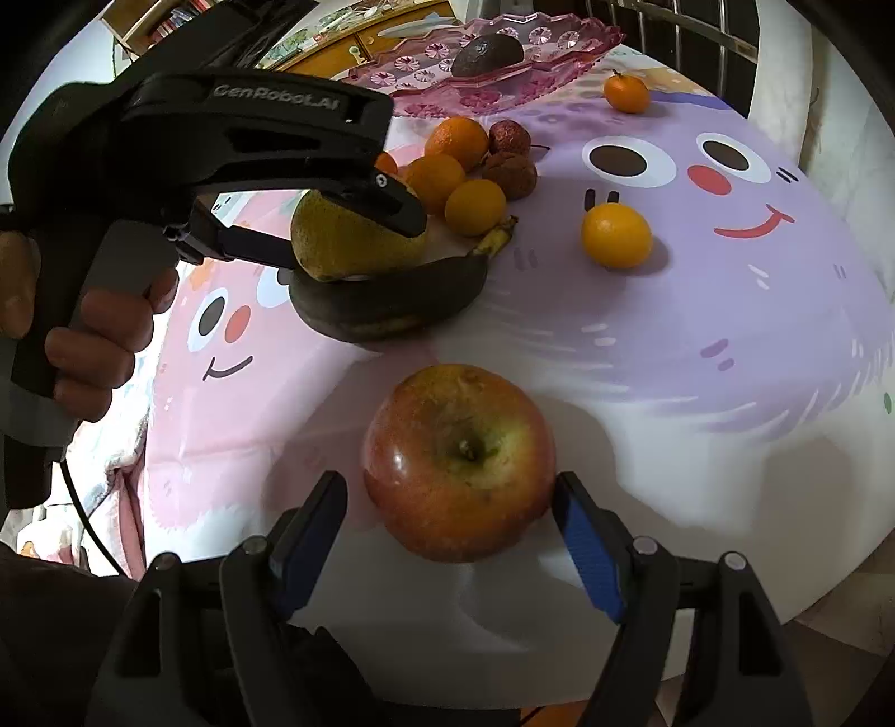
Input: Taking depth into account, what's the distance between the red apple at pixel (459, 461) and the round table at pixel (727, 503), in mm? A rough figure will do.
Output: 116 millimetres
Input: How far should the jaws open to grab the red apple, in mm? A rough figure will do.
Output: 58 millimetres
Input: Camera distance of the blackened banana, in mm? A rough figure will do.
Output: 152 millimetres
